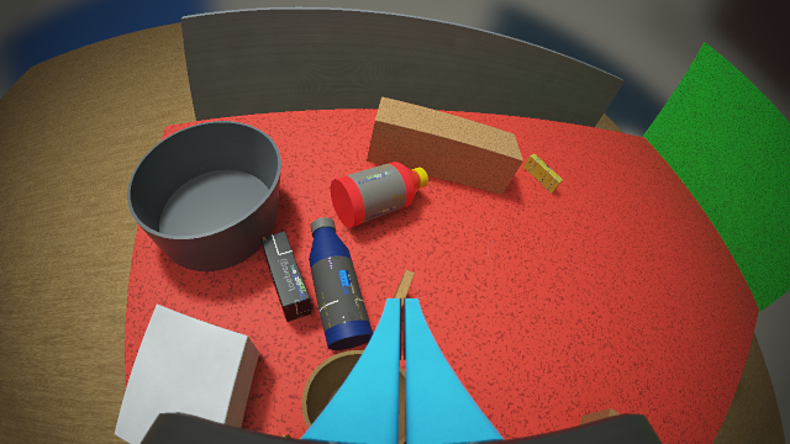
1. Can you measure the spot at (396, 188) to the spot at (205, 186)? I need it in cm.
28 centimeters.
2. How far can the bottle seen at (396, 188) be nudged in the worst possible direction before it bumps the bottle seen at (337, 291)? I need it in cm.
2 centimeters.
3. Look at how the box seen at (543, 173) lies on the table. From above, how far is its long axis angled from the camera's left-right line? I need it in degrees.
53°.
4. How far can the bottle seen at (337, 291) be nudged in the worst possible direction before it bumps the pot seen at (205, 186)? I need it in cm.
5 centimeters.
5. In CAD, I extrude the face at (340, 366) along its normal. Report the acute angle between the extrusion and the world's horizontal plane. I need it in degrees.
22°.
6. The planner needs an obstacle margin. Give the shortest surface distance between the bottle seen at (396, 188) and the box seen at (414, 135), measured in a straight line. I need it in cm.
3 centimeters.
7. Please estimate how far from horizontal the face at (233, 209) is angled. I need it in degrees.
0°.
